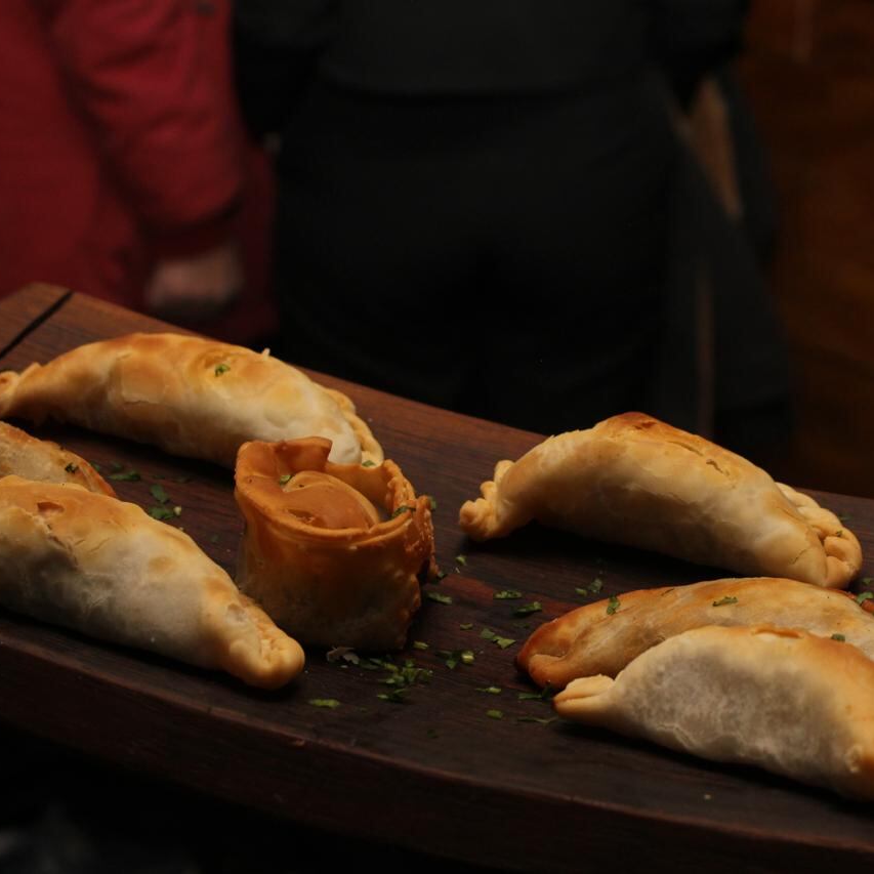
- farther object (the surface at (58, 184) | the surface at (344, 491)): The surface at (58, 184)
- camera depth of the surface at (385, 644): 0.717 metres
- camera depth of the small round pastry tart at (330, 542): 0.699 metres
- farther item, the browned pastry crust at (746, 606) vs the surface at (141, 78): The surface at (141, 78)
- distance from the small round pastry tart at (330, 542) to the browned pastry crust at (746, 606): 0.118 metres
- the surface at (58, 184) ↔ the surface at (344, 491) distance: 0.383 metres
